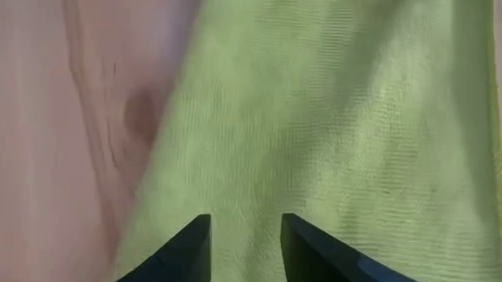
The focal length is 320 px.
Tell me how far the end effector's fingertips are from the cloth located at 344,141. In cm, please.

6.7

